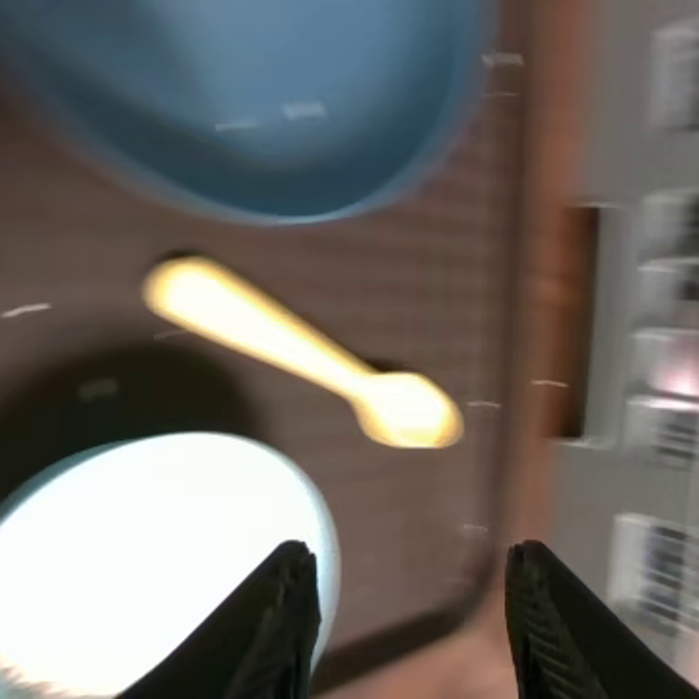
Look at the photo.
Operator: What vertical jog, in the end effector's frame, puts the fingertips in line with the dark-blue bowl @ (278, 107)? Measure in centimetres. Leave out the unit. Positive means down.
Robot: -5
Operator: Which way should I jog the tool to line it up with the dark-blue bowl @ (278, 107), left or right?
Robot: left
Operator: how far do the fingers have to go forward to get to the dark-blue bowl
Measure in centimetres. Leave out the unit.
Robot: 20
